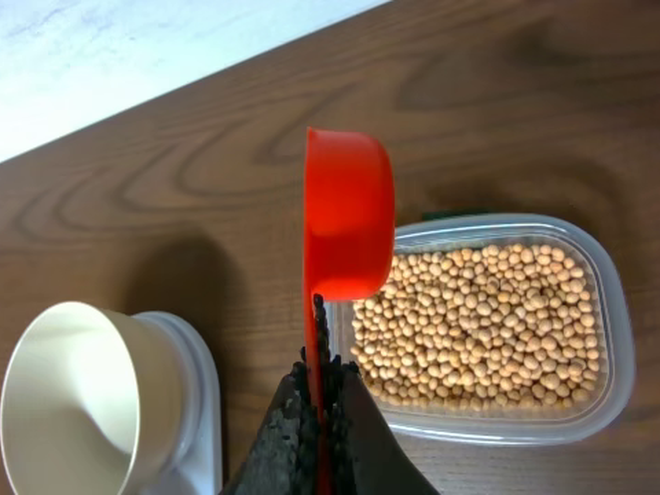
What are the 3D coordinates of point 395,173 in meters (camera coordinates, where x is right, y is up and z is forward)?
(0.051, 0.058, 0.353)

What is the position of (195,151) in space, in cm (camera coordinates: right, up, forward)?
(-13.7, 9.8, 44.9)

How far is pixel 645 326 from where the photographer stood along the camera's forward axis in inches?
10.71

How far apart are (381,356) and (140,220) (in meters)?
0.317

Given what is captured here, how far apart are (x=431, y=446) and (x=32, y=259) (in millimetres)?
519

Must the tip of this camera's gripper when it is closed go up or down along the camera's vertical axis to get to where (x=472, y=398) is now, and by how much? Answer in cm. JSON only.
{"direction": "down", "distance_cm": 5.0}

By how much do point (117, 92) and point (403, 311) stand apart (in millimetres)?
396

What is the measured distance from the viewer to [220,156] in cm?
43.3

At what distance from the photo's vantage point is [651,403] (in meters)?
0.265

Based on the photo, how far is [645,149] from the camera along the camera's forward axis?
285mm

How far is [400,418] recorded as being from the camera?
258mm

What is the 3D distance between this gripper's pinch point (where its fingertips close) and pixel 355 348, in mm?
192

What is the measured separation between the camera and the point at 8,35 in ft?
1.218

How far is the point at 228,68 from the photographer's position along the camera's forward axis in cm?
44.5

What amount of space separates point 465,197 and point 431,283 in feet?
0.284

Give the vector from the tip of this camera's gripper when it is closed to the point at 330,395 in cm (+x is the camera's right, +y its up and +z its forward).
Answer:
(0.5, 0.6, -1.1)

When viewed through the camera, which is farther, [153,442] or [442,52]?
[442,52]

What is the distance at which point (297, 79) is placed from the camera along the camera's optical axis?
0.406m

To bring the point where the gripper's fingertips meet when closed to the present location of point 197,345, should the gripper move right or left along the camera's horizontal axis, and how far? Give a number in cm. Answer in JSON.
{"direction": "left", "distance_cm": 11.2}

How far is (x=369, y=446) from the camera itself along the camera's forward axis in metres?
0.064

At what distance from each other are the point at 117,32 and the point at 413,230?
0.317 metres

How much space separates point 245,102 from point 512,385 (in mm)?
336

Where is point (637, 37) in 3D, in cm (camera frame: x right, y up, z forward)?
(19.9, 13.6, 29.6)

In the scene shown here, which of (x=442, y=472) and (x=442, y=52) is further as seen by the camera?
(x=442, y=52)

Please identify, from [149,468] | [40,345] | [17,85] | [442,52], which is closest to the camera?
[149,468]

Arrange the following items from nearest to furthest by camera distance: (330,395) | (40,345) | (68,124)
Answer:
(330,395), (40,345), (68,124)

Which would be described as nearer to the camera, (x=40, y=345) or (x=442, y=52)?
(x=442, y=52)
